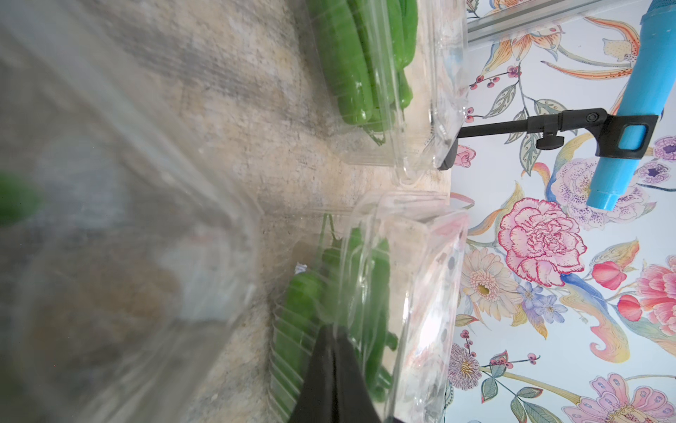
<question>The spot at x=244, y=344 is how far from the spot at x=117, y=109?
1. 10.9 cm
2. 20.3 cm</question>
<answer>1</answer>
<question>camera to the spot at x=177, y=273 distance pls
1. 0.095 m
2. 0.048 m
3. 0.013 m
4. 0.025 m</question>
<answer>1</answer>
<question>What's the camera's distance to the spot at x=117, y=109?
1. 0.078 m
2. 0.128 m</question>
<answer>1</answer>
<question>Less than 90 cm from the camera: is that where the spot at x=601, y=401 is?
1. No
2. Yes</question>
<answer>2</answer>
